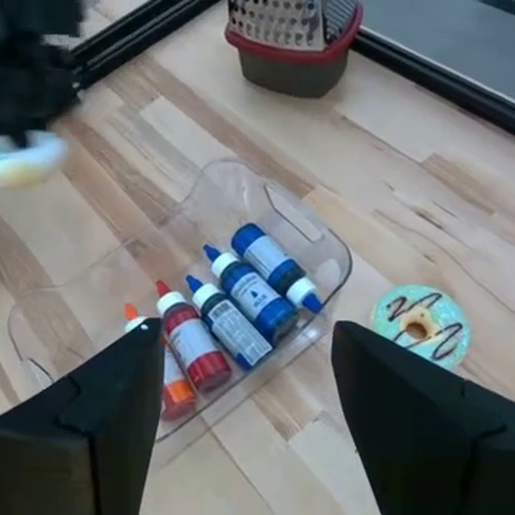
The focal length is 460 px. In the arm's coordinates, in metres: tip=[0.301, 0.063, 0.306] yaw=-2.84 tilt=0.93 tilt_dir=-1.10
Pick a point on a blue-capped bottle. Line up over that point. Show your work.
Blue-capped bottle: at (255, 245)
Spot straight below the gripper: (307, 485)
Offset right in the image ≈ -0.027 m
Offset up in the image ≈ 0.213 m
Image right, in the arm's axes = (cos(yaw), sin(yaw)) = (cos(-2.84), sin(-2.84)) = (-0.955, -0.297)
Image up, in the arm's axes = (-sin(yaw), cos(yaw)) = (0.297, -0.955)
Move = offset right * image right + offset up * image up = -0.027 * (-0.955, -0.297) + 0.213 * (0.297, -0.955) = (0.089, -0.195) m
Target = tip + move = (0.301, 0.063) + (0.089, -0.195) = (0.390, -0.132) m
Distance to move = sqrt(0.089^2 + (-0.195)^2) = 0.214 m
Lined up to begin with (within 0.02 m)? 0.214 >= 0.02, so no
